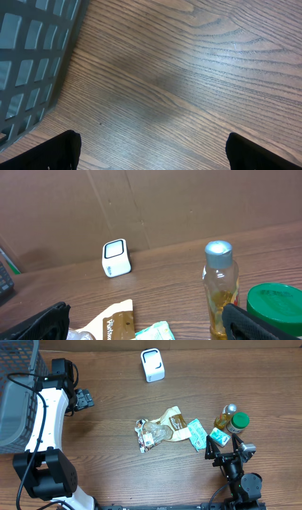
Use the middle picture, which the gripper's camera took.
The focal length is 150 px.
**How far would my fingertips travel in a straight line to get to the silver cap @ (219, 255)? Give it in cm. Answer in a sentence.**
The gap from the gripper tips to the silver cap @ (219, 255) is around 11.9 cm.

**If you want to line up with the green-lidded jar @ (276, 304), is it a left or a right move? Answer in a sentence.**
Relative to the end effector, the green-lidded jar @ (276, 304) falls on the right.

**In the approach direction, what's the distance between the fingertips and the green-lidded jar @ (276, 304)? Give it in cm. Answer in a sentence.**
To be level with the green-lidded jar @ (276, 304), the gripper must still advance 7.2 cm.

